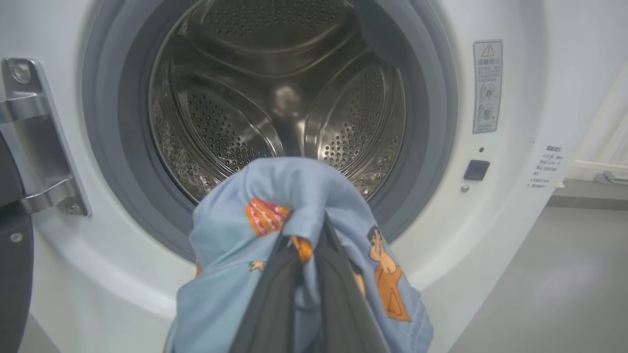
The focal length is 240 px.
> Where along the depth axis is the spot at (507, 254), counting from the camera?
~25.9 cm.
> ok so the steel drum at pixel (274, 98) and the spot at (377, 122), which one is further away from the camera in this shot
The spot at (377, 122).
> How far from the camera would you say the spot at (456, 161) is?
~22.1 cm.
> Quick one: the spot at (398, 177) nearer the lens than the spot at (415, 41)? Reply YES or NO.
NO.
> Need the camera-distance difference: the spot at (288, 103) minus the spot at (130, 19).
~31.5 cm.
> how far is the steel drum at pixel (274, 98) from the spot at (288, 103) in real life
~2.8 cm.
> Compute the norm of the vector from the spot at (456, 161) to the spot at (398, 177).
~5.4 cm.
